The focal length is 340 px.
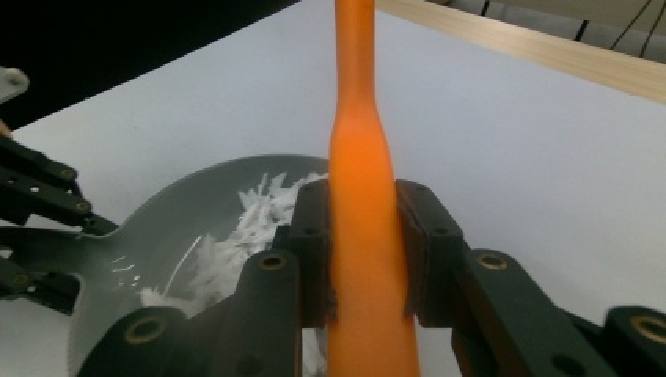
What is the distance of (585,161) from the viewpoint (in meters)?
0.23

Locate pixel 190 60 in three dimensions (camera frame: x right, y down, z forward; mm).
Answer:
(-165, -151, 398)

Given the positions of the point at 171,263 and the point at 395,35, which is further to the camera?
the point at 395,35

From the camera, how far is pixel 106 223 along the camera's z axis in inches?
8.17

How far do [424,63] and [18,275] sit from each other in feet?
1.12

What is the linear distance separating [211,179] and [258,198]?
0.03m

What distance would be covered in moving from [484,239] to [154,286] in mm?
198

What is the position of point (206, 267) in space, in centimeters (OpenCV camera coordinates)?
(-7.6, 4.8, 20.7)

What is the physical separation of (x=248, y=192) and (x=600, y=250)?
215 millimetres

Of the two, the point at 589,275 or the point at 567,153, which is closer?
the point at 589,275

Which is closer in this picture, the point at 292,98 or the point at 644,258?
the point at 644,258

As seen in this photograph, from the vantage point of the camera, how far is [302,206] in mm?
95

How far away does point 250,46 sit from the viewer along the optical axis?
405mm

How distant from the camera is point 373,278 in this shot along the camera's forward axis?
8.5 centimetres

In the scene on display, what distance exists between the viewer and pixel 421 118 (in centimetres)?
28.2

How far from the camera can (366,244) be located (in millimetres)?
92

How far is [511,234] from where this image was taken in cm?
20.4
